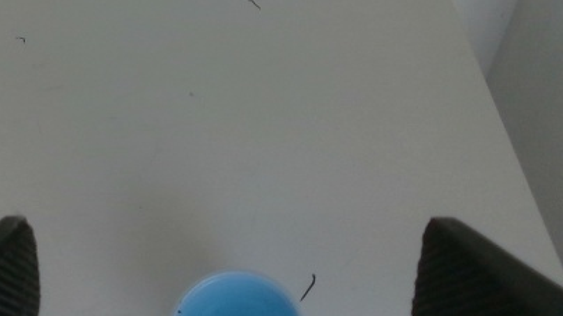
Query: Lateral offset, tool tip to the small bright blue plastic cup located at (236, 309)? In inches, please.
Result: Right: 0.6 inches
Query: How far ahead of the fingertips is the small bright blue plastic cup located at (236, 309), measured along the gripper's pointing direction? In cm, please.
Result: ~19.7 centimeters
